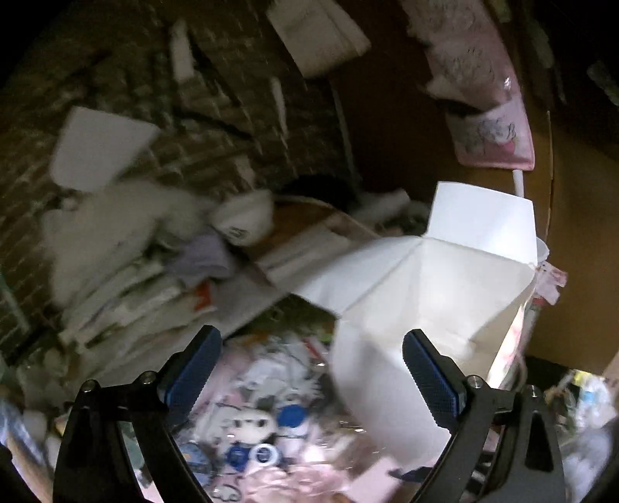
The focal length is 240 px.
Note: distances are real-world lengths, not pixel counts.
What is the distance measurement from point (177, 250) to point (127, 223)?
113mm

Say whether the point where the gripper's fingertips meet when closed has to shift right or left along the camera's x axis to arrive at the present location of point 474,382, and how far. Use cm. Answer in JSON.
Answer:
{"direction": "right", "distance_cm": 6.0}

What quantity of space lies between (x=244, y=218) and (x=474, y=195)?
31.4cm

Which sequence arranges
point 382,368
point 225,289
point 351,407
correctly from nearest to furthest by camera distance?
point 382,368 → point 351,407 → point 225,289

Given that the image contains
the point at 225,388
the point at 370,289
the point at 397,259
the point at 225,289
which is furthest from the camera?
the point at 225,289

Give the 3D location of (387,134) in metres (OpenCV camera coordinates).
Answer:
(0.219, -0.362, 0.572)

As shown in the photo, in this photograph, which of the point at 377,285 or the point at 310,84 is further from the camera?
the point at 310,84

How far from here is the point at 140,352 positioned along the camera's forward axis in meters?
0.274

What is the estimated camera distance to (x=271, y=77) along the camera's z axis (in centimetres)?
54.9

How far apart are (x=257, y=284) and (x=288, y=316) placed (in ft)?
0.291

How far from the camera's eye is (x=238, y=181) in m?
0.607

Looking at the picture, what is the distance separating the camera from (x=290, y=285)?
34.1 cm

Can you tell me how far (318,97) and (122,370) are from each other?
87.9 cm

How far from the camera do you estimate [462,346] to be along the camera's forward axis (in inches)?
10.47

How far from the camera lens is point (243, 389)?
1.004 ft

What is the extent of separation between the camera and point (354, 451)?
0.646 ft

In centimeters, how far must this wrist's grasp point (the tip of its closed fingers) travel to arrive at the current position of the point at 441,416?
8.5

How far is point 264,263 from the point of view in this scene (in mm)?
342

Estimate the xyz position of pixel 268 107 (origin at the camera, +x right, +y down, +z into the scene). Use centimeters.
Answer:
(-11.9, -45.7, 58.0)

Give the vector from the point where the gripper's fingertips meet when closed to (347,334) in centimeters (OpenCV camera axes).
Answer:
(3.3, 2.5, 6.3)

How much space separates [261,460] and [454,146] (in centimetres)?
64.4

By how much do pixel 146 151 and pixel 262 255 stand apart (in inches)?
17.47

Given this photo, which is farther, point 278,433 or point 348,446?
point 278,433

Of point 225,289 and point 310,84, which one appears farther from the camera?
point 310,84

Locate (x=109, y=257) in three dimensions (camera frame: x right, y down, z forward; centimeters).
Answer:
(-35.2, -1.1, 31.0)

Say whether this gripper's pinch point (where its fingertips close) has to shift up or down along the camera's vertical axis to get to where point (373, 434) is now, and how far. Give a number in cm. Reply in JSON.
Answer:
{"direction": "down", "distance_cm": 10.3}

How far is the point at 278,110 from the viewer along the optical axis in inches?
23.61
